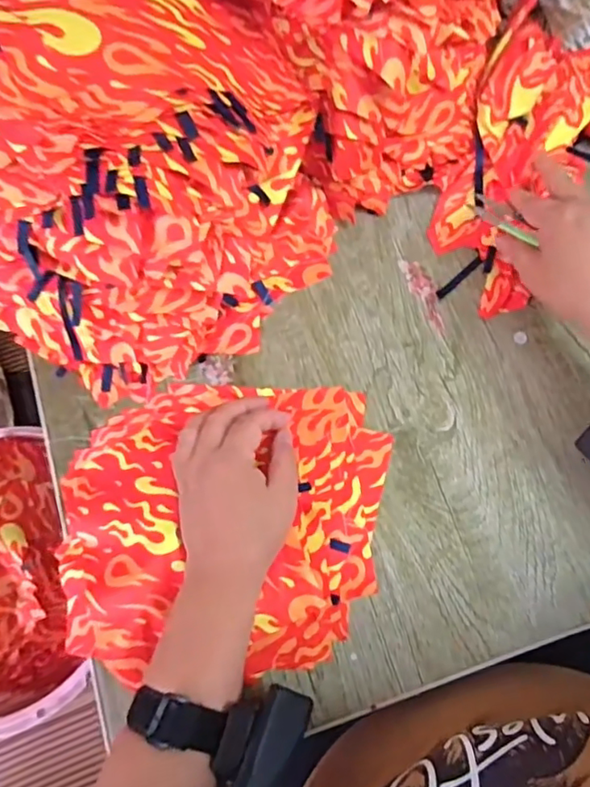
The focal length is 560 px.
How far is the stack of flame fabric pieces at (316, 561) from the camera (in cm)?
40.7
